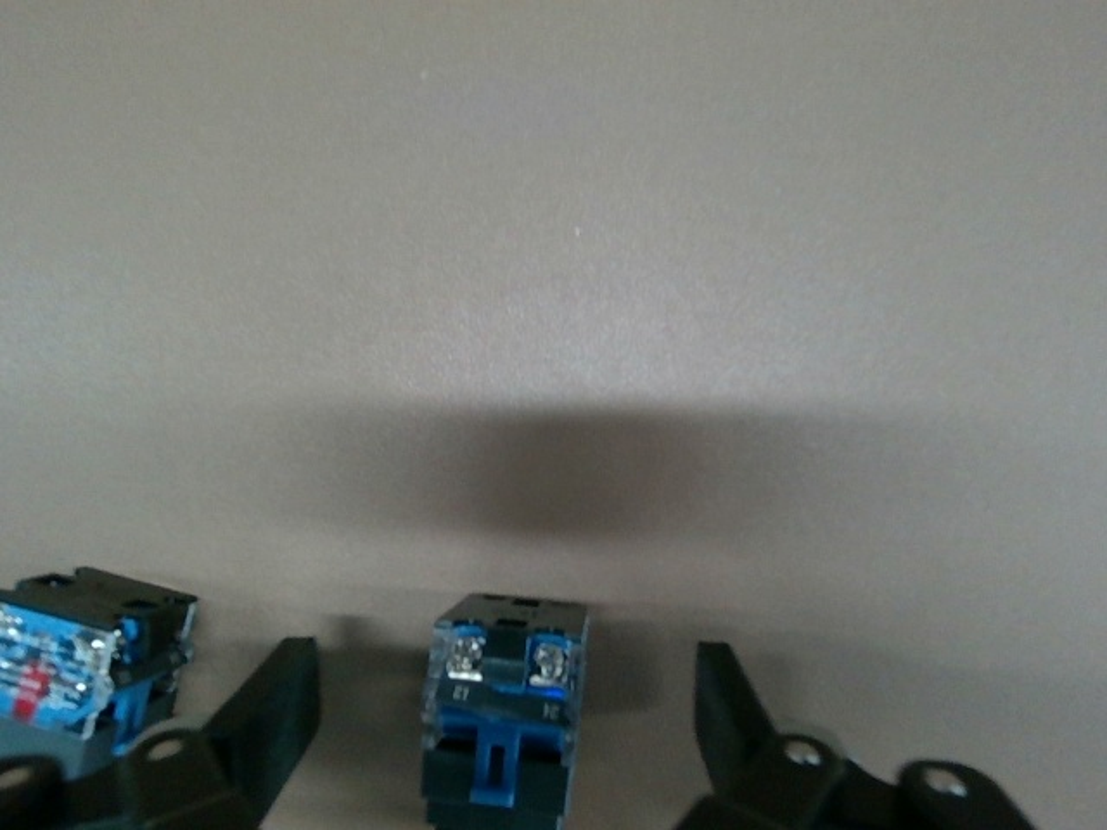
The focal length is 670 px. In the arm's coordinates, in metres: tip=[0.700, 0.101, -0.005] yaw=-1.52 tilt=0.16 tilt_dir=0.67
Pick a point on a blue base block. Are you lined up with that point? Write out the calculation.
Blue base block: pixel (507, 692)
Going straight down, the gripper lands at: (513, 661)
Error right in the image ≈ 0.003 m
Error up in the image ≈ 0.005 m (measured parallel to the ground, though from here the point appears below the landing spot)
Image right, in the arm's axes = (cos(yaw), sin(yaw)) = (cos(-1.52), sin(-1.52)) = (0.051, -0.999)
Image up, in the arm's axes = (-sin(yaw), cos(yaw)) = (0.999, 0.051)
Move = error right × image right + error up × image up = 0.003 × (0.051, -0.999) + 0.005 × (0.999, 0.051) = (0.005, -0.003) m
Goal = tip + move = (0.700, 0.101) + (0.005, -0.003) = (0.705, 0.098) m
Length of the move = √(0.005² + (-0.003)²) = 0.006 m
Lined up (within 0.02 m)? 0.006 < 0.02, so yes
